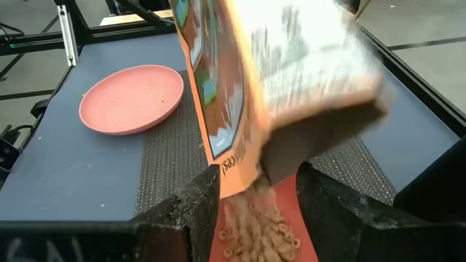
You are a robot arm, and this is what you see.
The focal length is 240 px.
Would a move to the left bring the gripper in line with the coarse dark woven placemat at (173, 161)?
yes
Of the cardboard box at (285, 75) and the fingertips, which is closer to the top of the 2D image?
the cardboard box at (285, 75)
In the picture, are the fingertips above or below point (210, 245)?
above
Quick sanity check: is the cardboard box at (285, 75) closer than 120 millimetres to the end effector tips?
yes
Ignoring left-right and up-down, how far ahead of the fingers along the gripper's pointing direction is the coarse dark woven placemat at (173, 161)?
~233 millimetres
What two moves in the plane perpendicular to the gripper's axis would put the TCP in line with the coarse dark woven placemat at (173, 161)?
left by 105 millimetres, then down by 116 millimetres
